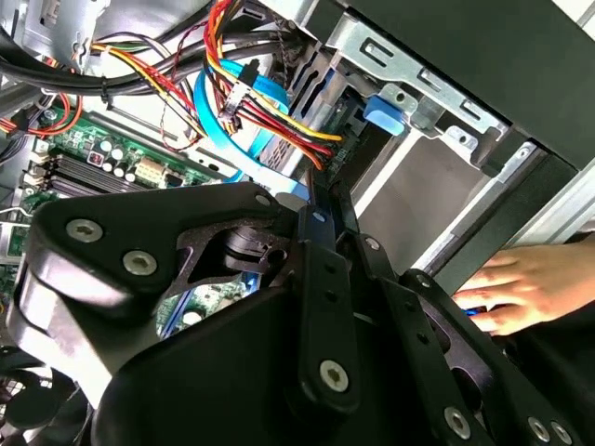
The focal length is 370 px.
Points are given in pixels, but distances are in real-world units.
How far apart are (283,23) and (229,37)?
0.034 meters

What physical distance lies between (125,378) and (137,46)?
0.255 meters

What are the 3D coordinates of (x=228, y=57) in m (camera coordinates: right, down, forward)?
(-0.039, -0.094, 0.209)

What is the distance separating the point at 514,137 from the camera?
0.150 m

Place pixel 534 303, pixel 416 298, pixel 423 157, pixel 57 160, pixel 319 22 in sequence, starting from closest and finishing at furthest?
1. pixel 416 298
2. pixel 319 22
3. pixel 423 157
4. pixel 57 160
5. pixel 534 303

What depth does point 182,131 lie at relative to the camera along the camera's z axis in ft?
0.953

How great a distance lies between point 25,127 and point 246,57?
0.502 feet

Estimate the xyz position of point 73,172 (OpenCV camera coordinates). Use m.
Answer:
(-0.179, -0.039, 0.293)

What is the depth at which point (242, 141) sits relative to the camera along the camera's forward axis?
0.989 ft

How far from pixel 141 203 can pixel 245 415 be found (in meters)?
0.052

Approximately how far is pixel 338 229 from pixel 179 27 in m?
0.213

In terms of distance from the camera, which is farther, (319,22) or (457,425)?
(319,22)

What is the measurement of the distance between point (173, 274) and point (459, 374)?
0.269 ft

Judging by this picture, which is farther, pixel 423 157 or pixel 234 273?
pixel 423 157

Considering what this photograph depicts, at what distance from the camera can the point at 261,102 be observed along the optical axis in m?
0.141

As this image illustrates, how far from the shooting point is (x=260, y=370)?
68mm

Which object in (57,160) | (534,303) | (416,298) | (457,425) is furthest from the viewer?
(534,303)

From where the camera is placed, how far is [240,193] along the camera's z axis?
110 millimetres

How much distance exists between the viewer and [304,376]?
0.062 m

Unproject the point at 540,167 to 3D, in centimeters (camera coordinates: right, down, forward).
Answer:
(10.4, -2.3, 15.4)

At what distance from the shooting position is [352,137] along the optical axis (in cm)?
15.3

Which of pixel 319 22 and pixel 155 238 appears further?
pixel 319 22

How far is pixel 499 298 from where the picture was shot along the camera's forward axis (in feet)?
1.295
